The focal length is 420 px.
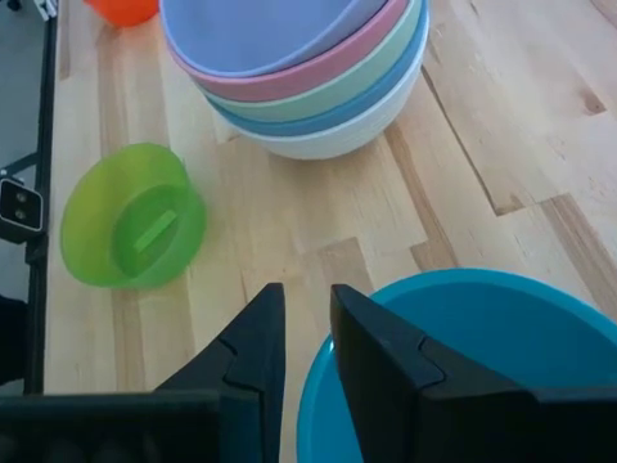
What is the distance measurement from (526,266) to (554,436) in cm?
24.5

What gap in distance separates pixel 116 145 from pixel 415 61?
11.60 inches

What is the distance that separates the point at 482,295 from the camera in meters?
0.204

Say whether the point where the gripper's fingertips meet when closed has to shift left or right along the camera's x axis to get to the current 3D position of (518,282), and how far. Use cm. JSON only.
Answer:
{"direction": "right", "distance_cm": 9.3}

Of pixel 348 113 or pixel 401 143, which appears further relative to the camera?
pixel 401 143

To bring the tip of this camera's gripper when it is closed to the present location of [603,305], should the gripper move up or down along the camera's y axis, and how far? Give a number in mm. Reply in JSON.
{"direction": "down", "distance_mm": 22}

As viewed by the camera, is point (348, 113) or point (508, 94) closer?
point (348, 113)

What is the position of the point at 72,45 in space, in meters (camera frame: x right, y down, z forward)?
(-0.287, -0.227, 0.487)

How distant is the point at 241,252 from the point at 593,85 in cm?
26.4

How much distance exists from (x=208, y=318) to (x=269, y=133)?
5.68 inches

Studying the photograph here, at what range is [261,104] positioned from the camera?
0.712 ft

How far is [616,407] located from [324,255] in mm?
260

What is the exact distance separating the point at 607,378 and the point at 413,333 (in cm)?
15.4

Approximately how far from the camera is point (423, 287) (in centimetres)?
20.6

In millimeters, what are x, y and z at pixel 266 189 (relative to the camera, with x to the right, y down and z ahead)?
(-33, -33, 331)

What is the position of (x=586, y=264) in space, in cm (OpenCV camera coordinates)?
(15.8, 1.9, 25.1)

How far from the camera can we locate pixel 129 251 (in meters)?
0.344

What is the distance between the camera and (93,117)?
0.426 meters

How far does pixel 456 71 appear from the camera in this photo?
321mm

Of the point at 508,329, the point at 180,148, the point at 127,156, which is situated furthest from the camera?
the point at 180,148

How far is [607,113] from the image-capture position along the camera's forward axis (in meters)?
0.279

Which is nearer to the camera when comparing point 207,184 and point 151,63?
point 207,184

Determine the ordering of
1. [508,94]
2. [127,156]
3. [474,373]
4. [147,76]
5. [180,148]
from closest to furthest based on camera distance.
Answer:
[474,373], [508,94], [127,156], [180,148], [147,76]

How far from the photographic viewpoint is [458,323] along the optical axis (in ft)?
0.713

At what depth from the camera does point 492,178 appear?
0.932 feet

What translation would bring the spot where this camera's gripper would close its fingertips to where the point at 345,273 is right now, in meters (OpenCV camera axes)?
(0.022, 0.010, 0.179)

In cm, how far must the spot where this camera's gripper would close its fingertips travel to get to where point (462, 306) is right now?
12.6
